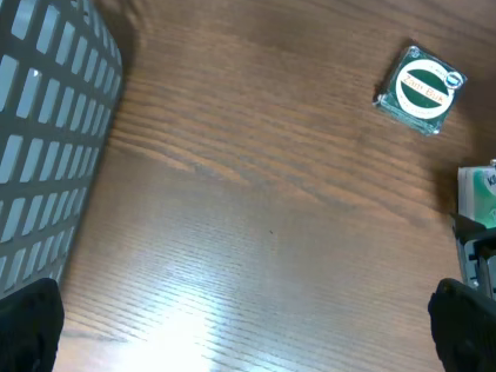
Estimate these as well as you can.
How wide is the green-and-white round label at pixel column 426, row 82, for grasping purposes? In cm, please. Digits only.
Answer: 5.5
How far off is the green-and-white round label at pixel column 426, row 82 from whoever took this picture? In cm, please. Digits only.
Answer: 36.0
